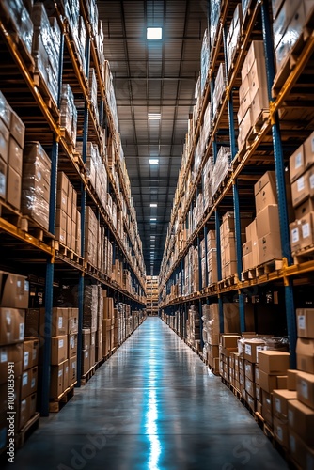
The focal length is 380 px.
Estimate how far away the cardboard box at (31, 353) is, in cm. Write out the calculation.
Edges: (31, 339), (30, 368)
Actual span ≈ 25.4 cm
Span in pixels = √((31 - 30)² + (368 - 339)²) = 29 px
Depth = focal length × actual span / span in pixels = 380 × 25.4 / 29 = 332.8 cm
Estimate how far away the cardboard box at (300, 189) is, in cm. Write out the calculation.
Edges: (308, 170), (293, 206)
Actual span ≈ 30.6 cm
Span in pixels = √((308 - 293)² + (206 - 170)²) = 39 px
Depth = focal length × actual span / span in pixels = 380 × 30.6 / 39 = 298.2 cm
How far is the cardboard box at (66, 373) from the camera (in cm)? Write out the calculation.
Edges: (66, 360), (65, 390)
Actual span ≈ 34.3 cm
Span in pixels = √((66 - 65)² + (390 - 360)²) = 30 px
Depth = focal length × actual span / span in pixels = 380 × 34.3 / 30 = 434.5 cm
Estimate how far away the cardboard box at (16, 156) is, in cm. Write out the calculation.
Edges: (10, 137), (21, 175)
Actual span ≈ 31.5 cm
Span in pixels = √((21 - 10)² + (175 - 137)²) = 40 px
Depth = focal length × actual span / span in pixels = 380 × 31.5 / 40 = 299.2 cm
